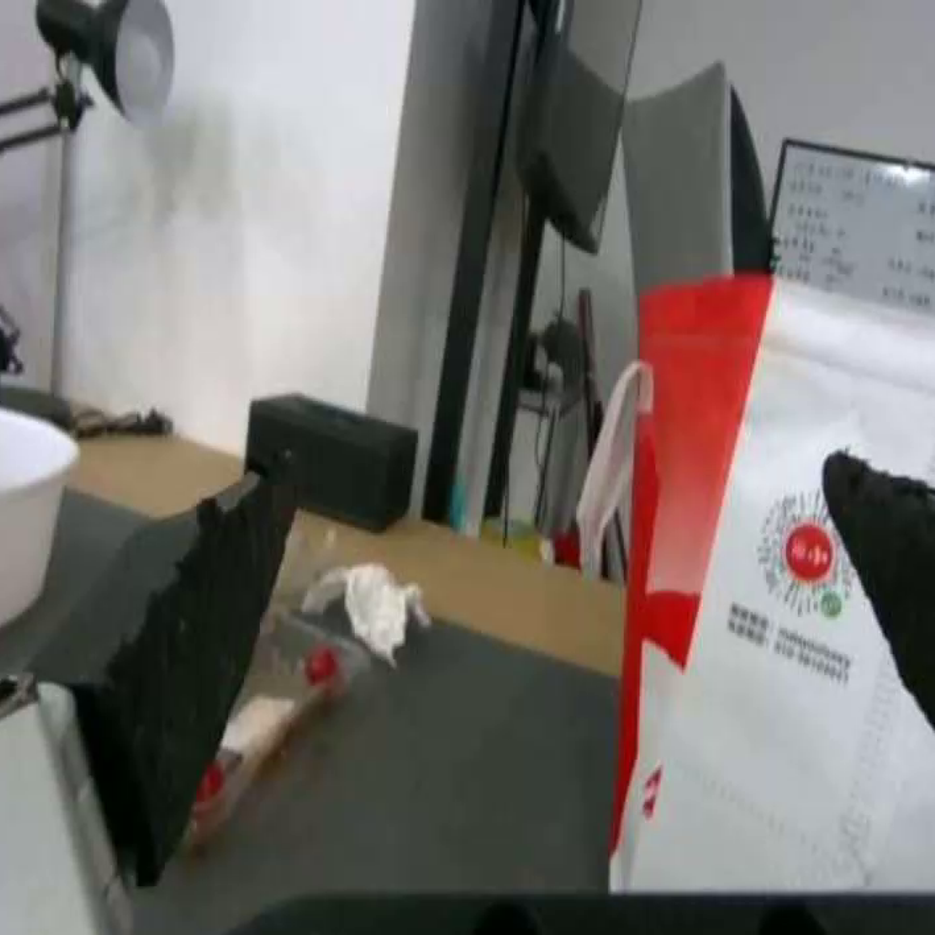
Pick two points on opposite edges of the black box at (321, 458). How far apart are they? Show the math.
Real size ≈ 22.1 cm
Edges: (248, 435), (410, 486)
Size in the image = √((410 - 248)² + (486 - 435)²) = 170 px
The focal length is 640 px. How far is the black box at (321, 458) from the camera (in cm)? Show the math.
Depth = focal length · real size / size in the image = 640 · 22.1 / 170 = 83.2 cm
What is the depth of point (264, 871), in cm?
35.1
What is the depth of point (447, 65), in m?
1.01
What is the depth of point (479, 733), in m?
0.51
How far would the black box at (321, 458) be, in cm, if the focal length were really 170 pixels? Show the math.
Depth = focal length · real size / size in the image = 170 · 22.1 / 170 = 22.1 cm
